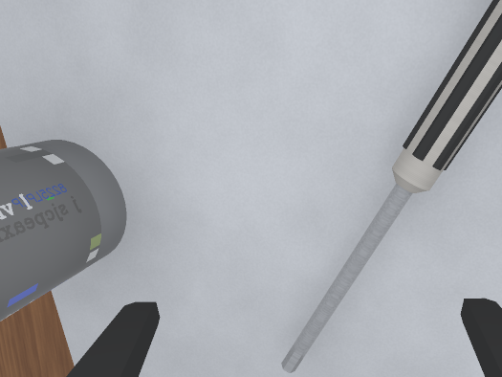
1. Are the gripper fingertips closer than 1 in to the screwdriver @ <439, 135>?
No.
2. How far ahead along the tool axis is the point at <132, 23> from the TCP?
3.4 in.
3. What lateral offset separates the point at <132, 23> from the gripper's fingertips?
2.2 in left.
